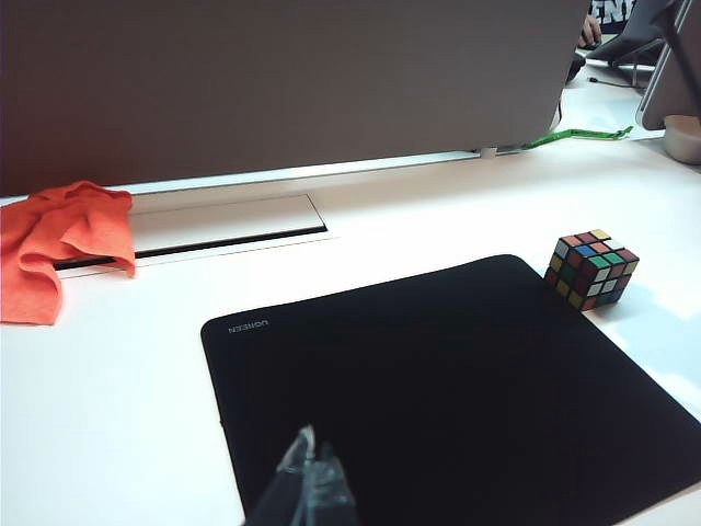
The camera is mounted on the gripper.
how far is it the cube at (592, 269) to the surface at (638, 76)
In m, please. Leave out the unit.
0.961

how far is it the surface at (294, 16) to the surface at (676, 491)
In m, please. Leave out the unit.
0.571

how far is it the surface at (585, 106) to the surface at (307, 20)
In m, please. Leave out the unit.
0.708

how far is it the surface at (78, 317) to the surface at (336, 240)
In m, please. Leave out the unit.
0.274

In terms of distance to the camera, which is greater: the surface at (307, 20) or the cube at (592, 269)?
surface at (307, 20)

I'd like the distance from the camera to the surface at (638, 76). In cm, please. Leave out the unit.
120.6

